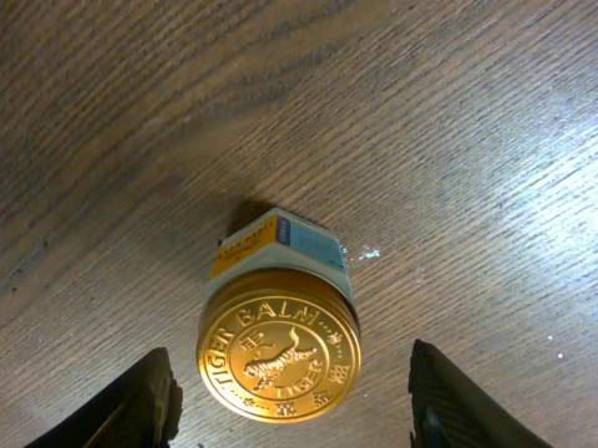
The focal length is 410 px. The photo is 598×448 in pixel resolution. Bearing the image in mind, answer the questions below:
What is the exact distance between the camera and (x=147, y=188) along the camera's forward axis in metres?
0.131

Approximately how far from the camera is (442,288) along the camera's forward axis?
0.483 ft

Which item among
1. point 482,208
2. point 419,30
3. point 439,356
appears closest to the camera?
point 439,356

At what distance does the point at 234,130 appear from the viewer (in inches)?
4.92

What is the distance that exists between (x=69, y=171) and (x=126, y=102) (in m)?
0.031

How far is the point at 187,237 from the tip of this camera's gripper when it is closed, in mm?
62

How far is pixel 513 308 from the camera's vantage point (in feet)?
0.496

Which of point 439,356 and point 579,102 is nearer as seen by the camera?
point 439,356

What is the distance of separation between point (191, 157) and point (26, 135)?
0.053 m

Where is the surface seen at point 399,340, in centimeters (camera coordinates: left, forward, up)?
(-3.8, 15.5, -4.4)

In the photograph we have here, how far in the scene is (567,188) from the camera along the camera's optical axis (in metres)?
0.135

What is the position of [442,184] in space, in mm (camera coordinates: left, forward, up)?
(-46, 133, 13)

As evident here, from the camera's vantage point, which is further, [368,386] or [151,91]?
[368,386]

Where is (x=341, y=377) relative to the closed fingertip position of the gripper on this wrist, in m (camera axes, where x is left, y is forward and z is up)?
(-0.016, 0.000, -0.001)

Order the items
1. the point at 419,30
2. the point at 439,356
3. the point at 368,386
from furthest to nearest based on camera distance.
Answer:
the point at 368,386
the point at 419,30
the point at 439,356

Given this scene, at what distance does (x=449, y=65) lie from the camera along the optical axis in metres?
0.120

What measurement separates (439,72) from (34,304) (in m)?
0.162

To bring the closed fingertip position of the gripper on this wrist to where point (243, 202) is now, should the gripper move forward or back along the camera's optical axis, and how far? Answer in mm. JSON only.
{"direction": "forward", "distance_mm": 39}

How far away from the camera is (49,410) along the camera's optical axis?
0.543 ft

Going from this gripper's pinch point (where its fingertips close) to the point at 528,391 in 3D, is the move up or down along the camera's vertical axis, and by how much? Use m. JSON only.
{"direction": "down", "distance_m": 0.032}

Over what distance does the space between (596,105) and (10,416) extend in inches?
9.77

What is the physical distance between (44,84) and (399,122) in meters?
0.110

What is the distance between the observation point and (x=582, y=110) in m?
0.126

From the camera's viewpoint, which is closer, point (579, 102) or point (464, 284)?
point (579, 102)

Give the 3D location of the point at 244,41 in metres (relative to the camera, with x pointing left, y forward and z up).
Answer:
(0.016, 0.116, 0.053)

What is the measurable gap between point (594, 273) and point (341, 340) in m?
0.109

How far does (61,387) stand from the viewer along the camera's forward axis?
161mm
